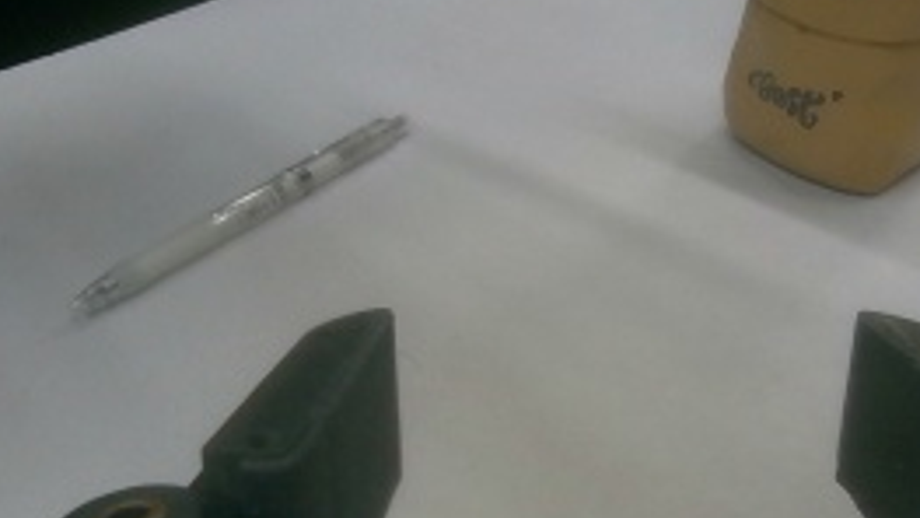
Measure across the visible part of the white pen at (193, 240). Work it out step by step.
True size ≈ 14.5 cm
Endpoints: (76, 307), (404, 121)
Apparent size = sqrt((404 - 76)^2 + (307 - 121)^2) = 377 px
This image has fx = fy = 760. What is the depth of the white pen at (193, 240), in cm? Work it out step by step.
Depth = focal length * true size / apparent size = 760 * 14.5 / 377 = 29.2 cm
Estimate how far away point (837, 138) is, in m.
0.26
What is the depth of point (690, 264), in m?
0.26
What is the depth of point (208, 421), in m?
0.22
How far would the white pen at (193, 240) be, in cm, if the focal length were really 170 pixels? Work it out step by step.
Depth = focal length * true size / apparent size = 170 * 14.5 / 377 = 6.5 cm
